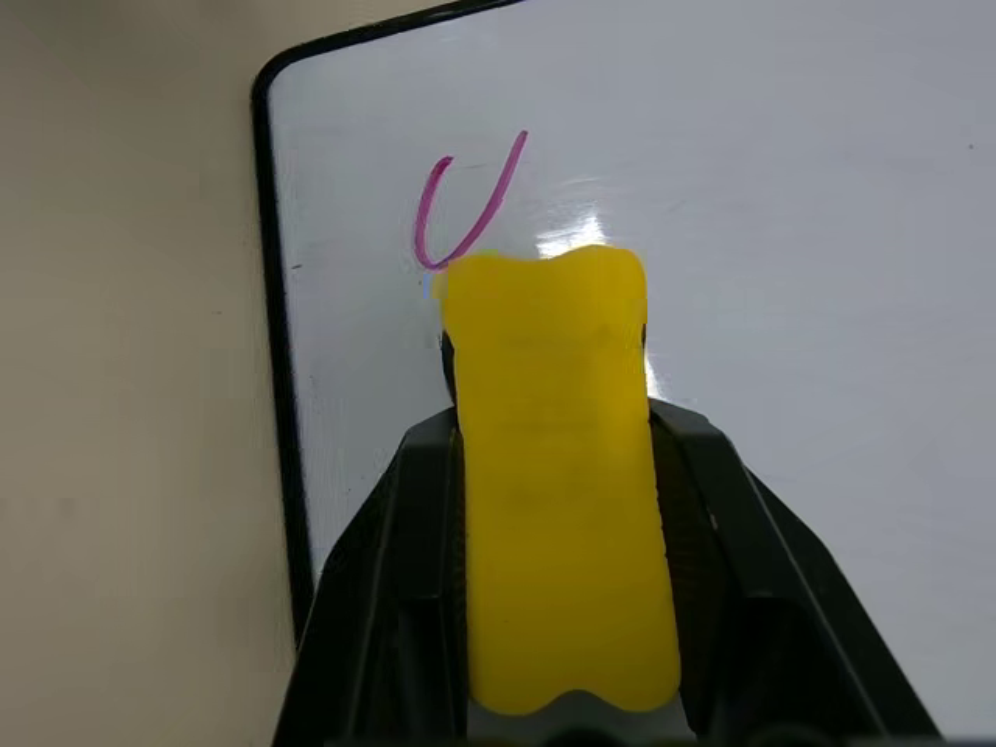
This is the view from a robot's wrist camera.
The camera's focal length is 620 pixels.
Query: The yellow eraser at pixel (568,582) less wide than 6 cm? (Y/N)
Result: Y.
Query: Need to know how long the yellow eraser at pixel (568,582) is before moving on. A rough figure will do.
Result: 6 cm.
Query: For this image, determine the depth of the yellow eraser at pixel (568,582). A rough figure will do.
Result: 8 cm.
